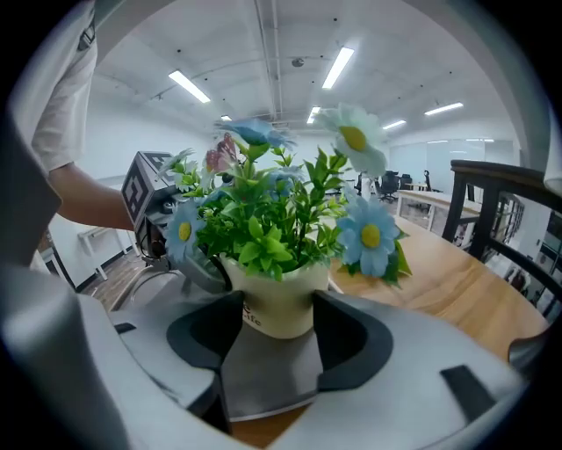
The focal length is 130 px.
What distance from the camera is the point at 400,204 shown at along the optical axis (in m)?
1.300

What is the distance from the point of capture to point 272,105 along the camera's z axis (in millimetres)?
3226

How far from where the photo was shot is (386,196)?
405.2cm

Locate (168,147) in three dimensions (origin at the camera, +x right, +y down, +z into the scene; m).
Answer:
(-2.938, -2.016, 2.546)

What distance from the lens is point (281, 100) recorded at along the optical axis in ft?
10.003

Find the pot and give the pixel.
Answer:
(277, 300)

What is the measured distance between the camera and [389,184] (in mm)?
3828

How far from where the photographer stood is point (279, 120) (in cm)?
411.5

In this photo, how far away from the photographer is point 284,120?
4078mm

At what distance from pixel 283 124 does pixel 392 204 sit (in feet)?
15.566

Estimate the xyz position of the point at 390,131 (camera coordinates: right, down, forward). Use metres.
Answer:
(4.586, -3.866, 3.864)

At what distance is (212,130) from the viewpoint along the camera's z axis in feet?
13.488
